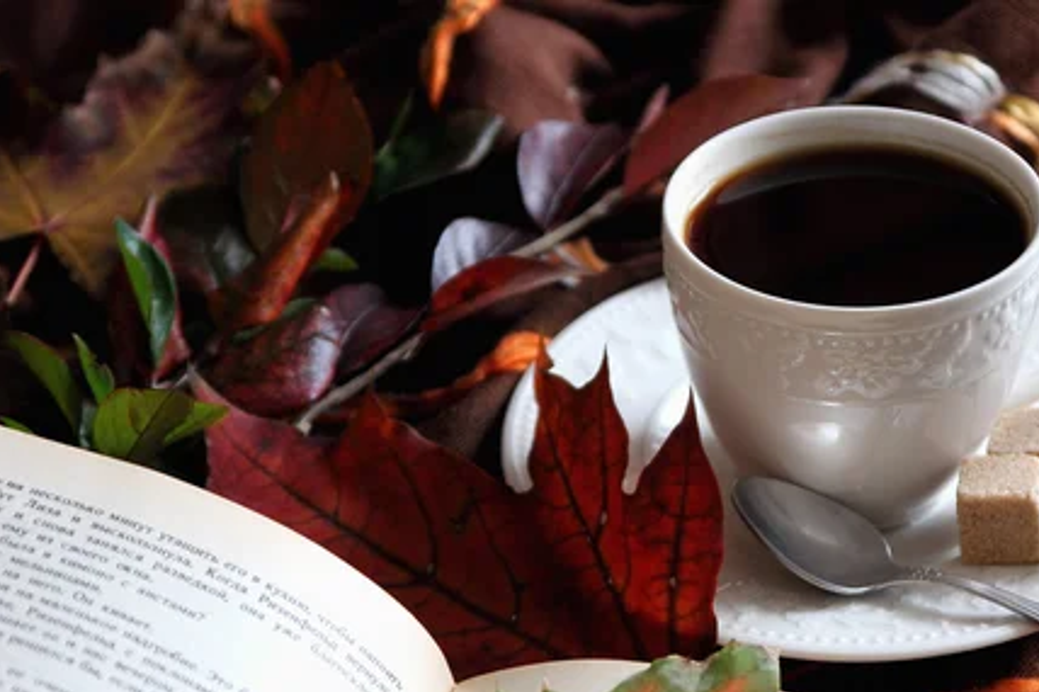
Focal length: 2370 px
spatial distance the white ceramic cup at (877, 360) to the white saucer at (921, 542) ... 5.6 centimetres.
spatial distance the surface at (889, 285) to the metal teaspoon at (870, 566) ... 6.0 centimetres.
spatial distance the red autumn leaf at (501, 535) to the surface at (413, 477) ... 2.2 centimetres.
